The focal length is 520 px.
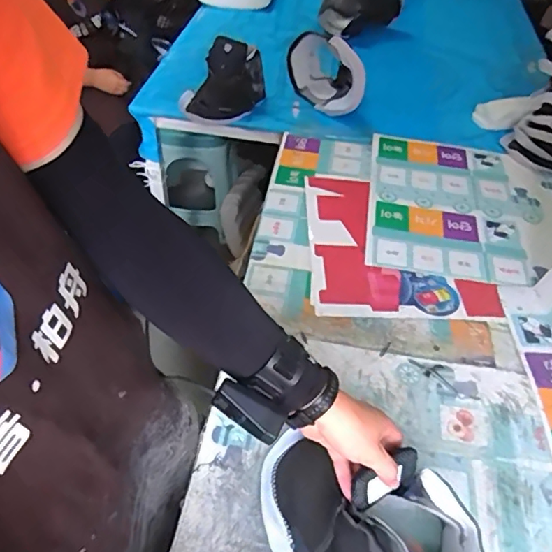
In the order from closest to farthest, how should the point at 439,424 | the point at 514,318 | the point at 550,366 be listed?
the point at 439,424, the point at 550,366, the point at 514,318

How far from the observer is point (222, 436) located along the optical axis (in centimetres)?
74.8

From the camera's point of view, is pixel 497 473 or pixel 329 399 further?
pixel 497 473

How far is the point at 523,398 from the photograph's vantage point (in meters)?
0.82

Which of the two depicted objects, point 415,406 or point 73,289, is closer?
point 73,289

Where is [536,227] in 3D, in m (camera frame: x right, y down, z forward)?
(0.539, -0.101, 1.087)

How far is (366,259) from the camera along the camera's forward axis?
1027mm

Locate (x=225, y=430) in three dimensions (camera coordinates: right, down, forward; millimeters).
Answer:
(-73, 222, 752)

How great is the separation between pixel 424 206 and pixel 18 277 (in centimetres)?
95.3

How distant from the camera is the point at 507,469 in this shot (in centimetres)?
73.7

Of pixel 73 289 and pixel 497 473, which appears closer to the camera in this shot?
pixel 73 289

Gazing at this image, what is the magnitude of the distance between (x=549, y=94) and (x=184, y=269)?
1.09 m

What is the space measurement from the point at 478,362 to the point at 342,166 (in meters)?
0.57

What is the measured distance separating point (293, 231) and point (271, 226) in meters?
0.05

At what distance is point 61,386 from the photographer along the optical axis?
385 millimetres

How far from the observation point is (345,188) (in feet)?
3.84

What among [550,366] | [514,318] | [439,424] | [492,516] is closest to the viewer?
[492,516]

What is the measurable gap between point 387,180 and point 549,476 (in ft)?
2.29

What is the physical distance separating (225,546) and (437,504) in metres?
0.26

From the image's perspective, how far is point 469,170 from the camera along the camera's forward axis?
1235mm

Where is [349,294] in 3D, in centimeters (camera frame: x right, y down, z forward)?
(13.3, 3.4, 95.6)

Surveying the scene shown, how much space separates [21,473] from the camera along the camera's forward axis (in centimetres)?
34.7

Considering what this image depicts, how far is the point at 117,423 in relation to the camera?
0.48m
